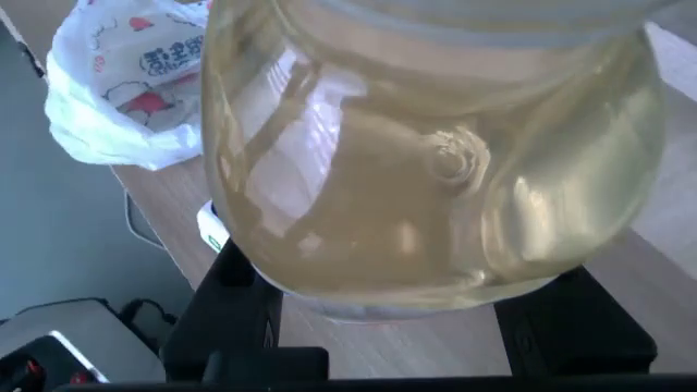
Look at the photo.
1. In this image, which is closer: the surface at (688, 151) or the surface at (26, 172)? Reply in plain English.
Of the surface at (26, 172) and the surface at (688, 151), the one nearer the lens is the surface at (688, 151).
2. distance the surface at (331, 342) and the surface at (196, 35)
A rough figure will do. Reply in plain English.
The 3D distance between the surface at (331, 342) and the surface at (196, 35) comes to 465 millimetres.
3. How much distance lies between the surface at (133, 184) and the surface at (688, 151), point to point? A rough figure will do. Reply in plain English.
The distance separating the surface at (133, 184) and the surface at (688, 151) is roughly 581 millimetres.
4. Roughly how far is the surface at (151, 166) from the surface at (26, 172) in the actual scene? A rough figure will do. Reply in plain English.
The actual distance between the surface at (151, 166) and the surface at (26, 172) is close to 1115 millimetres.
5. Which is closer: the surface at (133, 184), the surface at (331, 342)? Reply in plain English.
In the depth comparison of the surface at (133, 184) and the surface at (331, 342), the closer one is the surface at (331, 342).
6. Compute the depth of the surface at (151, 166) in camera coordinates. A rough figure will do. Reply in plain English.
The surface at (151, 166) is at a depth of 401 millimetres.
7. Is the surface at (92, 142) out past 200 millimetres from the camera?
yes
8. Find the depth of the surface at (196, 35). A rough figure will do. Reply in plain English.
The estimated depth of the surface at (196, 35) from the camera is 520 millimetres.
